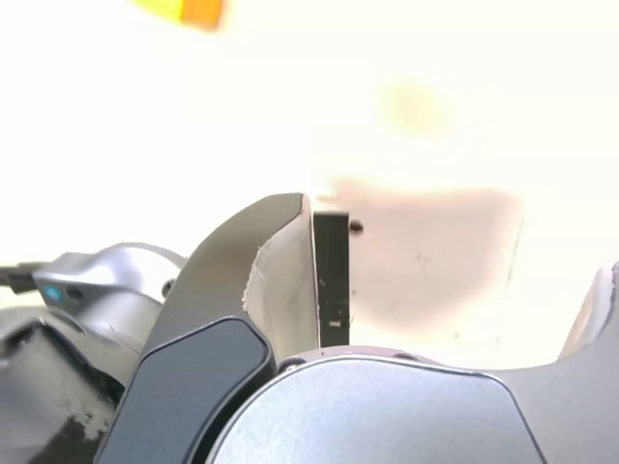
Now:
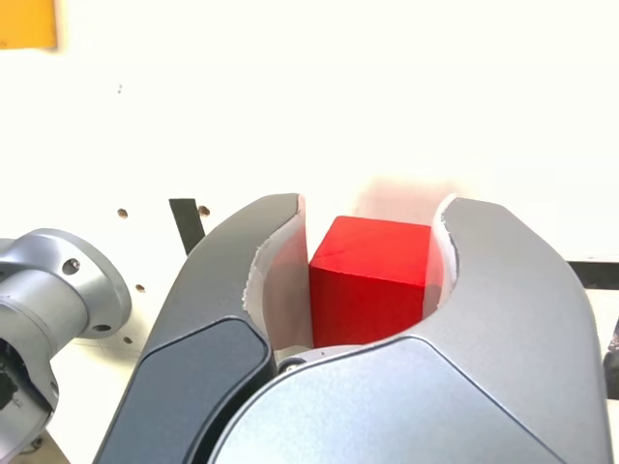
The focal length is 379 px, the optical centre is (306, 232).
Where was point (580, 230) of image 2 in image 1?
out of view
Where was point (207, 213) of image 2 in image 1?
[357, 231]
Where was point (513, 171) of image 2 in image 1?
out of view
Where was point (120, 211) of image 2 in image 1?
hidden
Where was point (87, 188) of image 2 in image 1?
[203, 197]
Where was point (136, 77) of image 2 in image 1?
[314, 70]
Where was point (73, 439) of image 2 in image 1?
out of view
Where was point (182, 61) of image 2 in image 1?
[381, 55]
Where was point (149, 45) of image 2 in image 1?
[343, 33]
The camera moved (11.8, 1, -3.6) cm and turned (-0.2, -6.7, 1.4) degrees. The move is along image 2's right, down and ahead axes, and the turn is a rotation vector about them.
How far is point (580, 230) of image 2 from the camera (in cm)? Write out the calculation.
Same point in image 1: out of view, so can't triangulate
Estimated depth ≈ 19.6 cm
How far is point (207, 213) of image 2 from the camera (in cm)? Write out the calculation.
Same point in image 1: (357, 231)
Lens distortion: small
With the camera's turn undone = (357, 231) rotated by (0.2, 6.7, -1.4) degrees = (403, 228)
Disparity in x = 403 - 207 = 196 px
Pixels from centre = 403 - 306 = 97 px
Depth = (focal length × move right - pixels from centre × move ahead) / disparity = (379 × 11.8 - 97 × (-3.6)) / 196 = (4472.2 - (-349.2)) / 196 = 4821.4 / 196 = 24.6 cm
